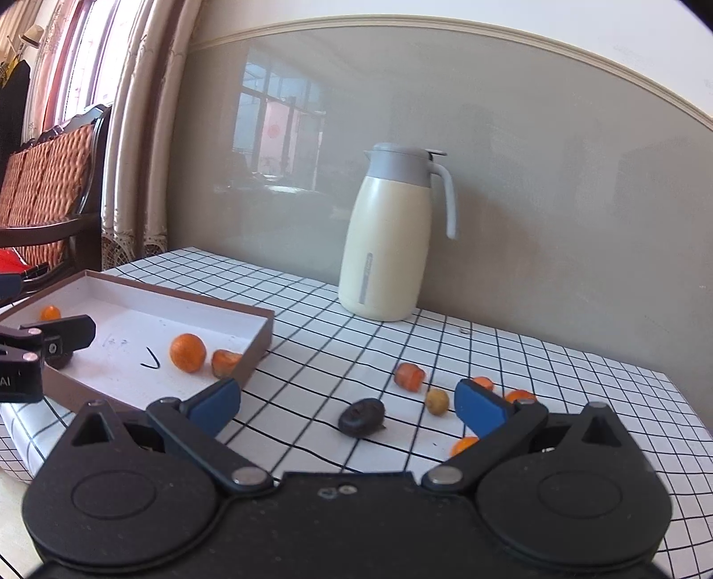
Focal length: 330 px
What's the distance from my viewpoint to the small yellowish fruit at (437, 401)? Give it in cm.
Around 31.8 cm
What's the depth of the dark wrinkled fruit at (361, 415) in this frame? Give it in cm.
Around 27.8 cm
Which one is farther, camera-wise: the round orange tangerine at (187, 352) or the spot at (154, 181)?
The spot at (154, 181)
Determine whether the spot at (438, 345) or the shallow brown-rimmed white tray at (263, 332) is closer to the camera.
The shallow brown-rimmed white tray at (263, 332)
